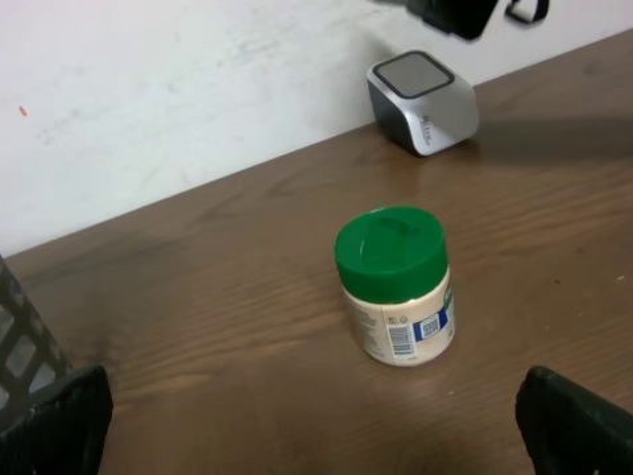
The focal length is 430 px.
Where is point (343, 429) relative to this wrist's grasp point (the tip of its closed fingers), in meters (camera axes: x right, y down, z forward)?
(0.018, 0.081, 0.161)

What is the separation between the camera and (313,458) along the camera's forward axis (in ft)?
0.810

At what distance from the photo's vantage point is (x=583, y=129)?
45.8 cm

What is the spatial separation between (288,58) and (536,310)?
1.388 feet

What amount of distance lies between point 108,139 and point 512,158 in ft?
1.581

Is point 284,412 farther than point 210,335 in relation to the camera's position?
No

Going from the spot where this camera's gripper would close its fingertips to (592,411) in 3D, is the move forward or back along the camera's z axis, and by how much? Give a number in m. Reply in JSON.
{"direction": "back", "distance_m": 0.022}

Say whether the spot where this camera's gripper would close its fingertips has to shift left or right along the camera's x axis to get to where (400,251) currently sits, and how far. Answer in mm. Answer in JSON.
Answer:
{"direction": "right", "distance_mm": 50}

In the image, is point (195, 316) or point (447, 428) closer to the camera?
point (447, 428)

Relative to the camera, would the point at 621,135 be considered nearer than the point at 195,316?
No

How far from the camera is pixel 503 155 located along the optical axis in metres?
0.460

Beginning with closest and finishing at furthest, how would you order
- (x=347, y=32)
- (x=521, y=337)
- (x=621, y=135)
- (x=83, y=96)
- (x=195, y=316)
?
(x=521, y=337)
(x=195, y=316)
(x=621, y=135)
(x=83, y=96)
(x=347, y=32)

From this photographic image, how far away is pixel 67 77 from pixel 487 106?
524 mm

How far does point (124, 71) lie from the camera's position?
20.04 inches

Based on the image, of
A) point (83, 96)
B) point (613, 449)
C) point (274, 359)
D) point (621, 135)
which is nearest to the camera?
point (613, 449)

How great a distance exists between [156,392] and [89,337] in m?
0.120

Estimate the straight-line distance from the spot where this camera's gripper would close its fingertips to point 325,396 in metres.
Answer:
0.196

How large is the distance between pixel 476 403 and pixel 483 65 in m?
0.528

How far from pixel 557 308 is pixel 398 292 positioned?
0.124 metres

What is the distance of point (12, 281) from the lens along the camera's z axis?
0.241m

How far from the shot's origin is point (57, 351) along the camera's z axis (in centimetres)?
26.9

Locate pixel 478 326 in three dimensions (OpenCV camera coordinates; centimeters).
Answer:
(10.9, 6.0, 29.1)

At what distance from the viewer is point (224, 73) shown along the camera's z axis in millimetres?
538

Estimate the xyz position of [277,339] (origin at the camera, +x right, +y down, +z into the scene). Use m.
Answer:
(-0.030, 0.079, 0.329)

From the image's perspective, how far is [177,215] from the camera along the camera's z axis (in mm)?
548

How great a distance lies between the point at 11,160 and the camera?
52.5 cm

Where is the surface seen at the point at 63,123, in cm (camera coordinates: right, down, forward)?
(-31.2, -14.1, 52.0)
